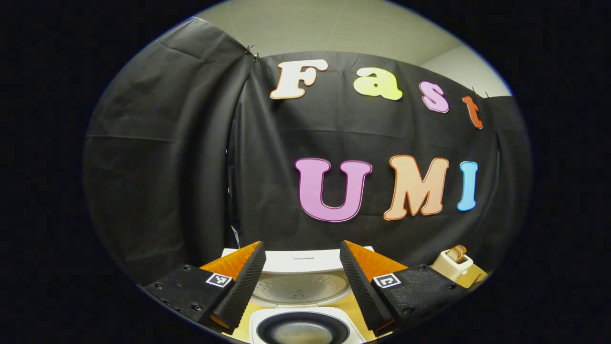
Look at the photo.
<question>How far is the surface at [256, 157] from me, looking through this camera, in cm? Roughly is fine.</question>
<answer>60 cm.</answer>
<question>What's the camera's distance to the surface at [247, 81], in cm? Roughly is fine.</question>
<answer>63 cm.</answer>
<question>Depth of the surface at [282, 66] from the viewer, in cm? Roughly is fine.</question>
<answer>64 cm.</answer>
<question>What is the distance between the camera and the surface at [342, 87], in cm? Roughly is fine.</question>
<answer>57 cm.</answer>
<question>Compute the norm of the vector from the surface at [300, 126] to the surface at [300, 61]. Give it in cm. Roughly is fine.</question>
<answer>48 cm.</answer>
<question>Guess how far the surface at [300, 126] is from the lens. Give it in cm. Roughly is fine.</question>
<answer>61 cm.</answer>
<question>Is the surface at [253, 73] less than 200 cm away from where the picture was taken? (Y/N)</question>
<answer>Y.</answer>
